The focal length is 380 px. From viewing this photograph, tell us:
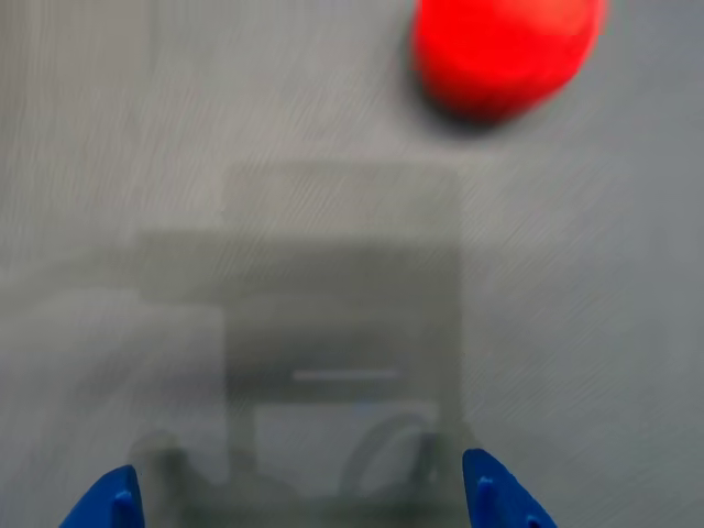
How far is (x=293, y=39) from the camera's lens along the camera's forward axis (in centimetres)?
10.8

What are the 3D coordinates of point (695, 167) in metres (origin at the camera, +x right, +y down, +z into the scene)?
(0.105, -0.031, 0.114)

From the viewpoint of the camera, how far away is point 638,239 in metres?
0.112

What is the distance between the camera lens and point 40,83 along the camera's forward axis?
0.337 ft

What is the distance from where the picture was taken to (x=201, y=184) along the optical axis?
105mm

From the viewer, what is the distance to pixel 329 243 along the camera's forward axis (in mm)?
107

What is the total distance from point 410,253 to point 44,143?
104 millimetres

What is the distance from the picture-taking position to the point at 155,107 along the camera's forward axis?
10.5cm

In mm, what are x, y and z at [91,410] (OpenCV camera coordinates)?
(-69, 38, 102)

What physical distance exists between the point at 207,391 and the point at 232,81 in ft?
0.280

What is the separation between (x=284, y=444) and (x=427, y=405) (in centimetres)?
4.1

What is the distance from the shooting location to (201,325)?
10.4cm

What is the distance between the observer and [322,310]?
0.350 feet

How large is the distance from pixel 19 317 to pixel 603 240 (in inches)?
6.45

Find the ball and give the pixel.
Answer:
(506,50)
